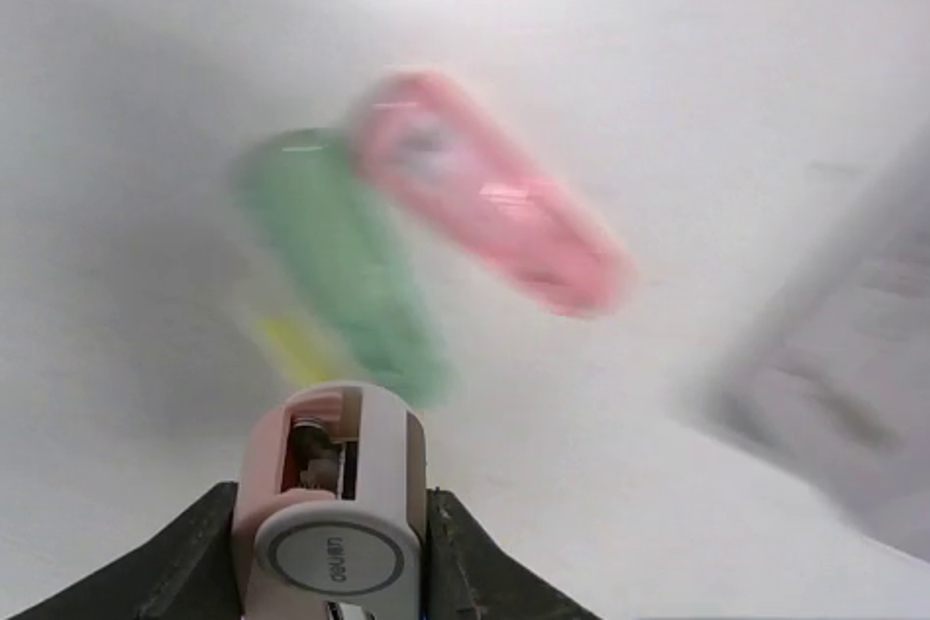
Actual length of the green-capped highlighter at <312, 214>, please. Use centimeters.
It's 8.5 cm long.
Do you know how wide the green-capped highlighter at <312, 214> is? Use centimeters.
About 2.9 cm.
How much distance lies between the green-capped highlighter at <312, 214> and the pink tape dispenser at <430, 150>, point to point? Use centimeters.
About 3.4 cm.
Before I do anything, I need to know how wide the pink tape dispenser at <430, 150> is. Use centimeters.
My estimate is 2.7 cm.
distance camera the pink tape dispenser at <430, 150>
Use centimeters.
Looks like 19.3 cm.
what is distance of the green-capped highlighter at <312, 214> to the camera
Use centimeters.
It's 18.9 cm away.
